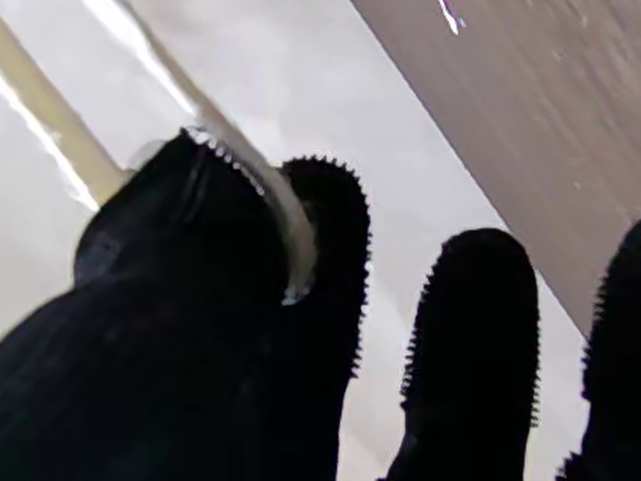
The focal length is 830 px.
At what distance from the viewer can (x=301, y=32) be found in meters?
0.493

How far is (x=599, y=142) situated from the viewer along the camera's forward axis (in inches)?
8.39

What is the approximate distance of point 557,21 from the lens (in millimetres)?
183

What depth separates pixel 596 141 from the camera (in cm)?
21.6

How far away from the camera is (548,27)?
0.191 metres

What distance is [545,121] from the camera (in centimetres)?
25.5

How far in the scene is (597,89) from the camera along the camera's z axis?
18.8cm

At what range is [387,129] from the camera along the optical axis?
0.497m

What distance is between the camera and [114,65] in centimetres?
50.0
